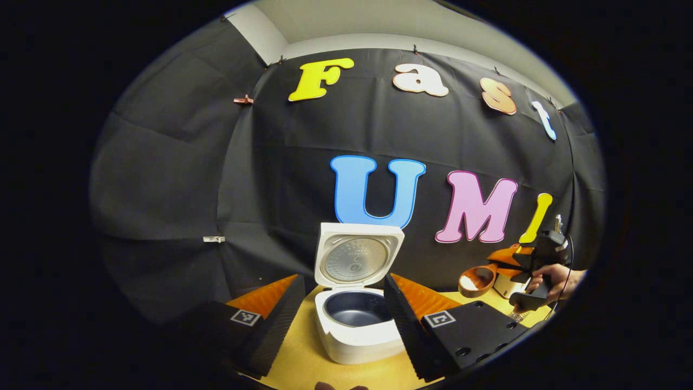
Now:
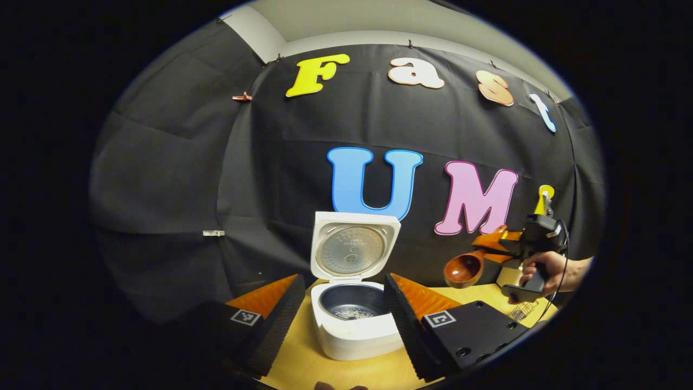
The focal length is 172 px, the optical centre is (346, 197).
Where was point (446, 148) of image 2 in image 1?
[448, 157]
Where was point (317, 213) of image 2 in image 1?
[322, 225]
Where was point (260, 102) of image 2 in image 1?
[262, 106]
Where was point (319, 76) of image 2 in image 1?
[323, 80]
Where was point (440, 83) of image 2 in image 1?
[445, 91]
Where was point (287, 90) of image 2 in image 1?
[289, 94]
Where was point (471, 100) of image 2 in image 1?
[475, 109]
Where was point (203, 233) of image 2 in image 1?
[204, 239]
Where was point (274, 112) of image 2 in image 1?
[276, 116]
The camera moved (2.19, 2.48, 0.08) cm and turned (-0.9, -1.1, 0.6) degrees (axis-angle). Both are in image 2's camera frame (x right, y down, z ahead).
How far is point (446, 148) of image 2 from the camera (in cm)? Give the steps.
Same point in image 1: (448, 157)
Lens distortion: too large to triangulate
Depth ≈ 51.8 cm
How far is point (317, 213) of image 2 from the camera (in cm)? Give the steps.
Same point in image 1: (322, 225)
Lens distortion: small
Corrected for the turn = (322, 225) rotated by (0.9, 1.1, -0.6) degrees = (326, 222)
Parallax in x = 326 - 317 = 9 px, too small to triangulate
Depth ≈ 42.0 cm
